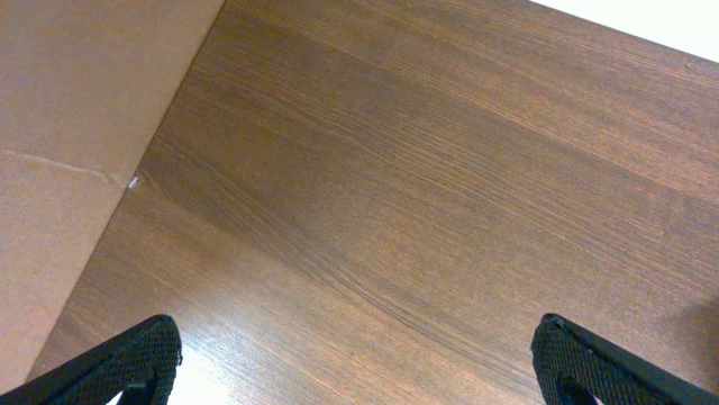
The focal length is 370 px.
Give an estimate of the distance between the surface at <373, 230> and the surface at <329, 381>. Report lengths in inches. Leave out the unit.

7.3

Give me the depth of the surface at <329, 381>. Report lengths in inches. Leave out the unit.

16.8

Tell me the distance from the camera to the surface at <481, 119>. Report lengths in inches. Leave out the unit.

17.2

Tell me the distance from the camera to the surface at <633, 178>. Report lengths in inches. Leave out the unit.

15.8

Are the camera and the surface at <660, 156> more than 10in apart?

Yes

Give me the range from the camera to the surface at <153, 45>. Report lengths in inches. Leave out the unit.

18.3

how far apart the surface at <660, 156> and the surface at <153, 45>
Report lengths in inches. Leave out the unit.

24.4

